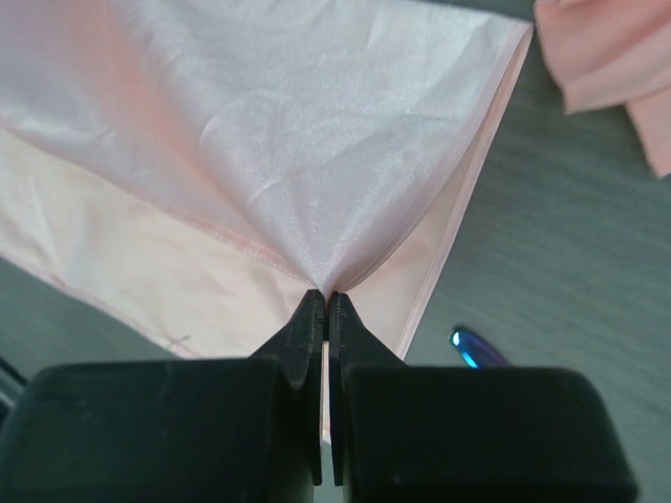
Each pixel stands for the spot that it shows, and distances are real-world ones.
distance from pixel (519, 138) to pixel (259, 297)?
19.9 centimetres.
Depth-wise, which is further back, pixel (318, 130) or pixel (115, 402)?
Pixel (318, 130).
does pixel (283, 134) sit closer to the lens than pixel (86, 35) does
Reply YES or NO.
YES.
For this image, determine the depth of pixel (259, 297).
30.0 centimetres.
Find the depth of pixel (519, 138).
22.7 centimetres.
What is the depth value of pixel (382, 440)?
3.1 centimetres.
